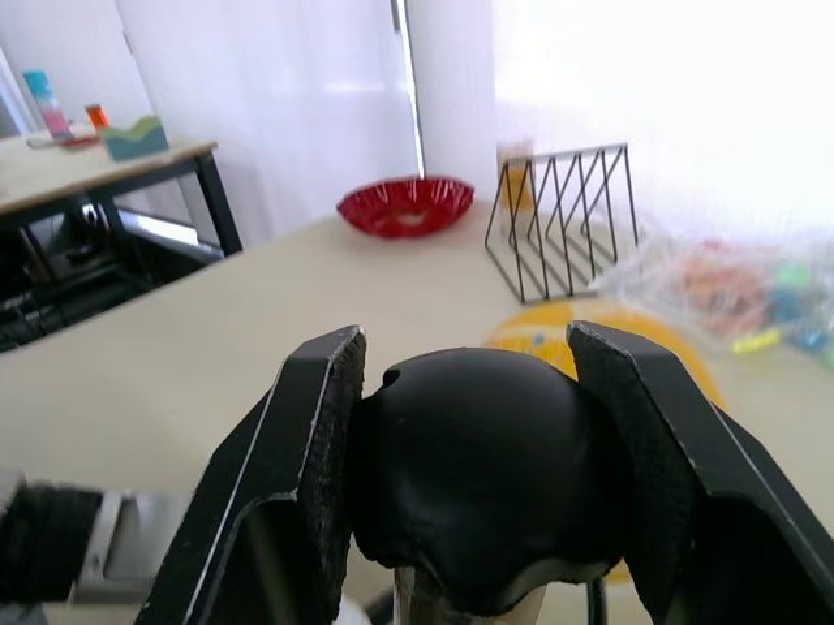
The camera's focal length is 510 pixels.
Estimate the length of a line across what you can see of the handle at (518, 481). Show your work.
True span ≈ 4.0 cm
Opposite edges: (352, 481), (631, 481)
Apparent span = 631 - 352 = 279 px
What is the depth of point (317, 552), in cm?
6.2
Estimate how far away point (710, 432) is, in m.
0.062
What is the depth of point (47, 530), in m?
0.264
